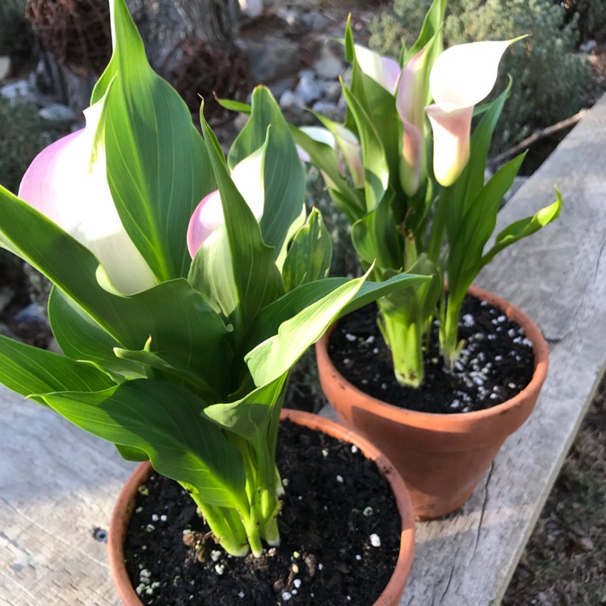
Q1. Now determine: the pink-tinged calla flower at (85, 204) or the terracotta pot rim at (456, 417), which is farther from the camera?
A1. That's the terracotta pot rim.

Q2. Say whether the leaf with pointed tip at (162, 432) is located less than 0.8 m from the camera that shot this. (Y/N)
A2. Y.

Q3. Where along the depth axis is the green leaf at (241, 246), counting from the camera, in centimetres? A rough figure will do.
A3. The camera is 46 cm from the green leaf at (241, 246).

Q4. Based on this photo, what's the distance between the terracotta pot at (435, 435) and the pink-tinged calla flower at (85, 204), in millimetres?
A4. They're about 335 mm apart.

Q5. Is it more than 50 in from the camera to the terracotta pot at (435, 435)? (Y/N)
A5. N.

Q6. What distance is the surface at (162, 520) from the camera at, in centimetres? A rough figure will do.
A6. Looks like 59 cm.

